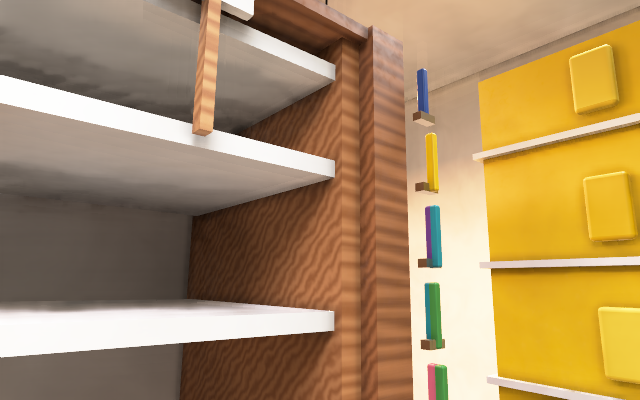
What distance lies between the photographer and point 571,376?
1.401 m

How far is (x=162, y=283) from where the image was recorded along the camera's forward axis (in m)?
1.824

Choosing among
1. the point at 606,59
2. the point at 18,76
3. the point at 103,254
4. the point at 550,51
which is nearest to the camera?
the point at 18,76

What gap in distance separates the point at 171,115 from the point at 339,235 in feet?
2.687

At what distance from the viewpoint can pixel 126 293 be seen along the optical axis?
1.726 m

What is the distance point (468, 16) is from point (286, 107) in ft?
8.029

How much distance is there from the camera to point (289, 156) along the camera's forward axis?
1.103 meters

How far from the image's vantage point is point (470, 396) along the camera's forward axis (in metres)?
3.687

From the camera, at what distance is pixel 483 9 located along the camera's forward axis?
3.151m

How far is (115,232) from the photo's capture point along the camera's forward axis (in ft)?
5.684

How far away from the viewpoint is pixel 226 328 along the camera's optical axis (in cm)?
92.2

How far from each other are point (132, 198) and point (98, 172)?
1.223ft

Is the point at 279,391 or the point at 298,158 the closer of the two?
the point at 298,158

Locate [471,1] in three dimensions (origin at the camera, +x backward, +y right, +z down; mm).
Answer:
(-3063, 1108, -1452)

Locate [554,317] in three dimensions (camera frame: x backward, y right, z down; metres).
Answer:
(-1.465, 0.820, 0.411)

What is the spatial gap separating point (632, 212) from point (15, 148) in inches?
67.98

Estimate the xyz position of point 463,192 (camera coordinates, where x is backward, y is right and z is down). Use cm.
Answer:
(-401.3, 137.5, -7.2)

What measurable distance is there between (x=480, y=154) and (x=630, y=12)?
2.479m

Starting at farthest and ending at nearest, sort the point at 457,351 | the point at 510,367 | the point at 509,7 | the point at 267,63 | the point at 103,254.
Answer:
the point at 457,351
the point at 509,7
the point at 103,254
the point at 510,367
the point at 267,63

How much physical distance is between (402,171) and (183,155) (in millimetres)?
627

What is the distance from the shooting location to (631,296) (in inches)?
51.33

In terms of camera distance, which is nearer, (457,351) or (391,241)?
(391,241)

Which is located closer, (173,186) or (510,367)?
(173,186)
